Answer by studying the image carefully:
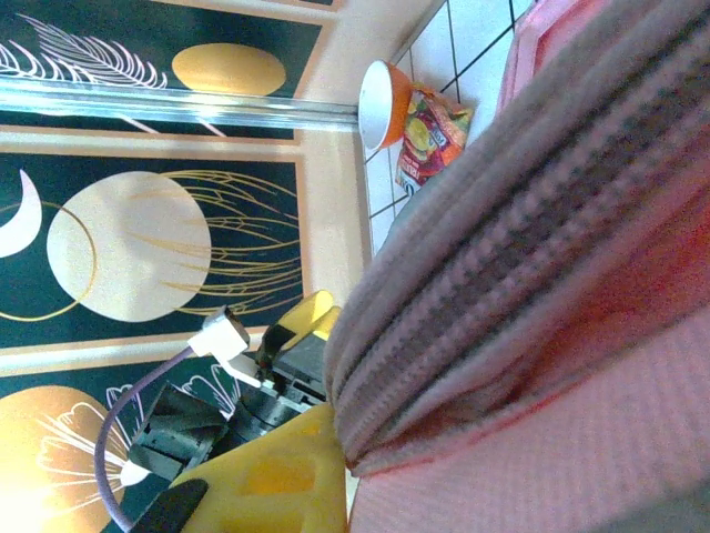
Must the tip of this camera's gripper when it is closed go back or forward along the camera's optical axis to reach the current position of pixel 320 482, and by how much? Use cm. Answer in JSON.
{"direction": "back", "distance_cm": 2.2}

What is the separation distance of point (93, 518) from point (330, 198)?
2.168ft

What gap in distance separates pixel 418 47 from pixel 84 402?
729 millimetres

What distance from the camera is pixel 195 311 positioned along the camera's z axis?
75.8cm

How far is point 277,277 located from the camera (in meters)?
0.81

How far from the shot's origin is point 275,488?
0.230ft

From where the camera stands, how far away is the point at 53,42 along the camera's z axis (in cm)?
59.8

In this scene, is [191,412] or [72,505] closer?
[191,412]

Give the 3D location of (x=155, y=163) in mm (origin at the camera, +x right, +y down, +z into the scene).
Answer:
(-345, -186, 756)

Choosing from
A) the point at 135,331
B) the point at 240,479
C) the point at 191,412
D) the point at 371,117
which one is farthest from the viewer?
the point at 135,331

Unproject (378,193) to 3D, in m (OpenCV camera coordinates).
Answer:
(0.041, -0.130, 0.741)

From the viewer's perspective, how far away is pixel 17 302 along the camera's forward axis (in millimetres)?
669

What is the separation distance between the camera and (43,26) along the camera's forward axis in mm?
566

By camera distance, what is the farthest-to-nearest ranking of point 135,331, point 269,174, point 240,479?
point 269,174, point 135,331, point 240,479

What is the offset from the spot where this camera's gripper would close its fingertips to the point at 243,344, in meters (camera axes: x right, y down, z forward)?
(-0.106, 0.034, 0.317)

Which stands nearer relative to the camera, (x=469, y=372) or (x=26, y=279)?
(x=469, y=372)

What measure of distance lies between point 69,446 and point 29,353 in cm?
15.7

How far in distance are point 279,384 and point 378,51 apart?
542mm

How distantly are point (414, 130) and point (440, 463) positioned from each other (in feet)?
1.69

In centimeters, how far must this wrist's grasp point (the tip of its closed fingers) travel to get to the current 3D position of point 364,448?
2.1

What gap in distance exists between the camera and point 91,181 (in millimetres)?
719

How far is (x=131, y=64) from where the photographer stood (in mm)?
663

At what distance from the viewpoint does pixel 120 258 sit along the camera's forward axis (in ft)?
2.38

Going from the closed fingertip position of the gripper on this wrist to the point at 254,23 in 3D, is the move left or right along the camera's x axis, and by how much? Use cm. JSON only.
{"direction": "left", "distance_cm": 14.0}

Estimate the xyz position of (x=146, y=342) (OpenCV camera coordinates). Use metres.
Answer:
(-0.346, 0.119, 0.726)

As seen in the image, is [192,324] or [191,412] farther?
[192,324]

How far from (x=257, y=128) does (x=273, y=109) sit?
46 mm
